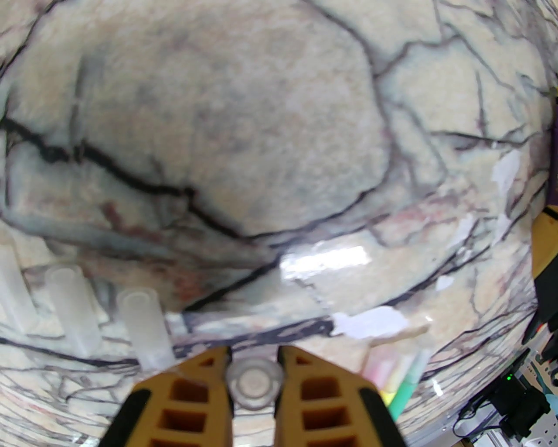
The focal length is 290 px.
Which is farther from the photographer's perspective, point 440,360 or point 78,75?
point 440,360

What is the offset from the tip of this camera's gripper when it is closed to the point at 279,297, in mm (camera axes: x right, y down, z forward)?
(15, -14, 17)

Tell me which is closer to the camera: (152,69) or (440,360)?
(152,69)

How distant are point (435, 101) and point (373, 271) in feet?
0.247

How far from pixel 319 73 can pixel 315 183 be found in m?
0.036

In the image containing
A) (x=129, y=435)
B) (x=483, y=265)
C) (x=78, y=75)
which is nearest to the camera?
(x=129, y=435)

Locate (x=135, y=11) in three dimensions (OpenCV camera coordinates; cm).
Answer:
(-3.6, -6.1, 6.6)

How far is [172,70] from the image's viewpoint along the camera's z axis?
75 millimetres

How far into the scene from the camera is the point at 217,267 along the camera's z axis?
0.100 m

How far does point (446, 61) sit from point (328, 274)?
103mm

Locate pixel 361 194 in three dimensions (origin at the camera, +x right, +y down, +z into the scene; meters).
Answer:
(0.039, -0.007, 0.099)

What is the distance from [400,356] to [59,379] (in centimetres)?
18.9

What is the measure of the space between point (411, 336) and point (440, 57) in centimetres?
14.5

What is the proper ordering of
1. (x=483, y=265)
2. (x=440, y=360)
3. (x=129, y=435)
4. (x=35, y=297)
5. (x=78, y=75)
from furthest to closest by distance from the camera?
(x=440, y=360)
(x=483, y=265)
(x=35, y=297)
(x=78, y=75)
(x=129, y=435)

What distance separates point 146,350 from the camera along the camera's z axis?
0.357 feet

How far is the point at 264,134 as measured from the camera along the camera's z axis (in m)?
0.086

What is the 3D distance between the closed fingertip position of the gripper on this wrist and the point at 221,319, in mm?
19

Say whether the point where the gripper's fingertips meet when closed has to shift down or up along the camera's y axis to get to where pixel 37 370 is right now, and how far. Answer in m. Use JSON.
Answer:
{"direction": "down", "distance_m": 0.041}

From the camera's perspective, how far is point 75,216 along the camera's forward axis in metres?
0.085

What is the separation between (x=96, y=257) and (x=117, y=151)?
39mm

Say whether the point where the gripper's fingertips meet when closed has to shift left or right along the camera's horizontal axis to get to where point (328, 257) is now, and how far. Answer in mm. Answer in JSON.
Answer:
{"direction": "right", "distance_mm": 34}

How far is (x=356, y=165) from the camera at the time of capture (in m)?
0.095

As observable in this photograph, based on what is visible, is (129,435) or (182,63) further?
(182,63)

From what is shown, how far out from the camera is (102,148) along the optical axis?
0.079 meters

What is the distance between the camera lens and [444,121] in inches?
3.71

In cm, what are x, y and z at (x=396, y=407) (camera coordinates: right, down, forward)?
(10.4, 14.1, 15.4)

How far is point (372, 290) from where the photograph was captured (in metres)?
0.117
